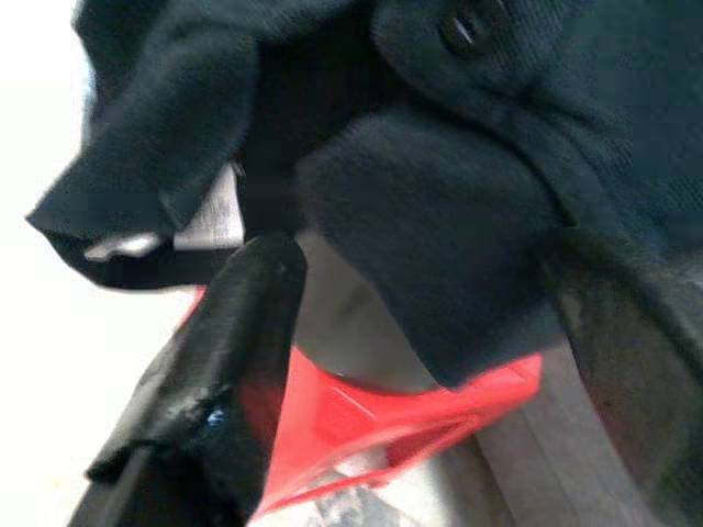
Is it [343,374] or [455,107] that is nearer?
[455,107]

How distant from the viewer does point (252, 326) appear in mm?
67

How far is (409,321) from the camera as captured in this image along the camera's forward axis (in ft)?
0.378

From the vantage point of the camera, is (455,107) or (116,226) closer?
(455,107)

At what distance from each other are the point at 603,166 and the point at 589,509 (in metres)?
0.517

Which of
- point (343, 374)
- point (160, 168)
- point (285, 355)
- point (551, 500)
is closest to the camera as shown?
point (285, 355)

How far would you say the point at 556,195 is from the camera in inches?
3.83

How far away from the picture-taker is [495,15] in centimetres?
8.0

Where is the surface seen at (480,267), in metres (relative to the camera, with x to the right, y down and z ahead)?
(0.032, 0.001, 0.109)

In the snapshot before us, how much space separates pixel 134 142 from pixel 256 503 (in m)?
0.079

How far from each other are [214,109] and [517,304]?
0.086 m

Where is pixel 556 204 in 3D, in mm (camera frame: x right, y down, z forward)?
(46, -13, 98)

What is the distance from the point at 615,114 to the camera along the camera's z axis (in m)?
0.093

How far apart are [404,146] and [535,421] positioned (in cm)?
53.5

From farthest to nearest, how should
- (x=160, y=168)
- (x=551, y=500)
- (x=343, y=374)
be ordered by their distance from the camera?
(x=551, y=500) → (x=343, y=374) → (x=160, y=168)

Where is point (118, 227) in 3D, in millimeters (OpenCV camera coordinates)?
(-61, -9, 117)

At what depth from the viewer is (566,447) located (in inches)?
19.73

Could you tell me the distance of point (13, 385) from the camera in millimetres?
603

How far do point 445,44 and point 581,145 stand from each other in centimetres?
3.7

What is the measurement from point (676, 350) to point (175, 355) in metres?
0.070

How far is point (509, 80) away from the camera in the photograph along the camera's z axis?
89 millimetres

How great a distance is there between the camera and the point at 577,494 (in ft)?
1.606

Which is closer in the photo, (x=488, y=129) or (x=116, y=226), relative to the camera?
(x=488, y=129)
